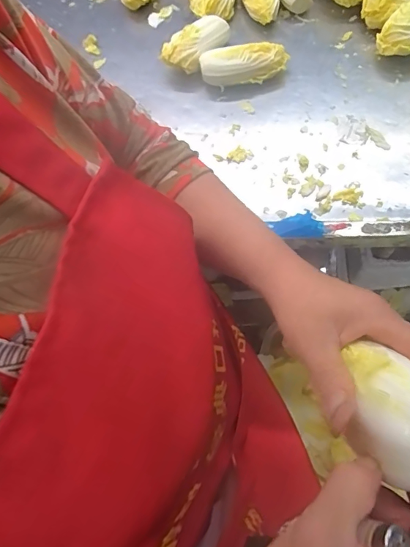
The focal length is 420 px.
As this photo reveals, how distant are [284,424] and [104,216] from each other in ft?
1.59

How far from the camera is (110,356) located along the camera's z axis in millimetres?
221

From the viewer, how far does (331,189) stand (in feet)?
1.66

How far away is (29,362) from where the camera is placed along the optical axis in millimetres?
191

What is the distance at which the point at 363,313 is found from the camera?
0.26m

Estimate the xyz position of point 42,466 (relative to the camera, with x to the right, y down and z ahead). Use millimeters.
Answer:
(-55, 68, 198)

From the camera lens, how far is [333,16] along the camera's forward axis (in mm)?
609

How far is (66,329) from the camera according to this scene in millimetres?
206

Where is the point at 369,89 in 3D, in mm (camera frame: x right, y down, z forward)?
(249, -280, 553)

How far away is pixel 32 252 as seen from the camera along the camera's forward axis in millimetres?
213

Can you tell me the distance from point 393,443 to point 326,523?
0.05 metres

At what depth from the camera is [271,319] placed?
3.179ft

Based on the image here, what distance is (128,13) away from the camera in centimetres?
65.0

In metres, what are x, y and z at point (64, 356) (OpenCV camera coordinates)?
(-0.052, 0.029, 0.204)
